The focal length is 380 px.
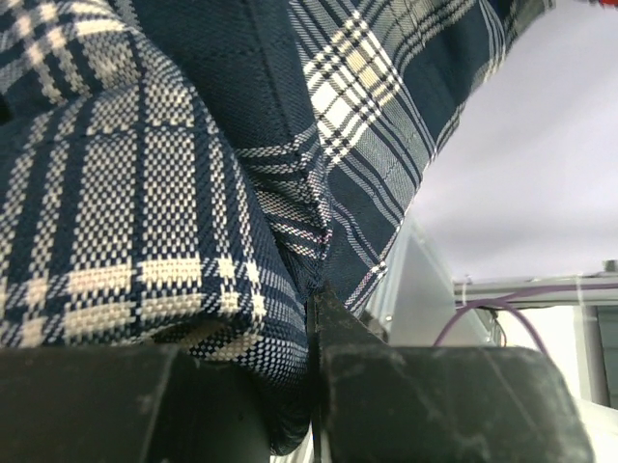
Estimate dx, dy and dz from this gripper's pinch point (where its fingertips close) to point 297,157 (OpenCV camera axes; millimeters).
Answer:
(2, -37, -52)

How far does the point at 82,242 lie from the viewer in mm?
64

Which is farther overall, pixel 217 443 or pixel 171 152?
pixel 171 152

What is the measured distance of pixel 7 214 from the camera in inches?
2.53

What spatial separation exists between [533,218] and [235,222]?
528 mm

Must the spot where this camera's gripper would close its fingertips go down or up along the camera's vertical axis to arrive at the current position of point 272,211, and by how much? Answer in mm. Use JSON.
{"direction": "up", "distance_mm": 23}

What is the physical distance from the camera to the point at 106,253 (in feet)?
0.208

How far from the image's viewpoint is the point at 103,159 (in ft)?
0.234

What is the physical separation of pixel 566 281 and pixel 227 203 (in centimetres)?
64.4

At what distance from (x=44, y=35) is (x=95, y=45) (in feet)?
0.034

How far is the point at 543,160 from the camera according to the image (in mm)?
424

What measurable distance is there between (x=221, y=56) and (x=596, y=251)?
1.946 ft

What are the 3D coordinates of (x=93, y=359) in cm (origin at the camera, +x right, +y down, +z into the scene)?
(-1.9, 1.1, 3.3)

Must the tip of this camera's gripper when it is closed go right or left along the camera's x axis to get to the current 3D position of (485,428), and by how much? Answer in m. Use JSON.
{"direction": "right", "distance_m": 0.020}

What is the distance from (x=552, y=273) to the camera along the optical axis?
58.1cm

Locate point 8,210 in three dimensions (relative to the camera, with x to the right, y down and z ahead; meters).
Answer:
(-0.053, -0.005, 0.065)

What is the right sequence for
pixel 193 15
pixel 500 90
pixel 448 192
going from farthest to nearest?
pixel 448 192 → pixel 500 90 → pixel 193 15

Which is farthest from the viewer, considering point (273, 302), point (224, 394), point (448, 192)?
point (448, 192)

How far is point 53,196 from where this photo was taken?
0.220 ft

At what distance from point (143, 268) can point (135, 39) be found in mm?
55

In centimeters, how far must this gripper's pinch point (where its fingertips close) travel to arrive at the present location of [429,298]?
46.2

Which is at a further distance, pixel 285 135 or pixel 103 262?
pixel 285 135

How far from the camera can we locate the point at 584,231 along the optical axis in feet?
1.615

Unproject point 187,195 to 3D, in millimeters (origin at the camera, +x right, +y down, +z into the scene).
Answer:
(-24, -8, 72)

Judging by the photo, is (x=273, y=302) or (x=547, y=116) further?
(x=547, y=116)

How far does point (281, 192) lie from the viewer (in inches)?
3.92

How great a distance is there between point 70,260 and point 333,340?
51 mm
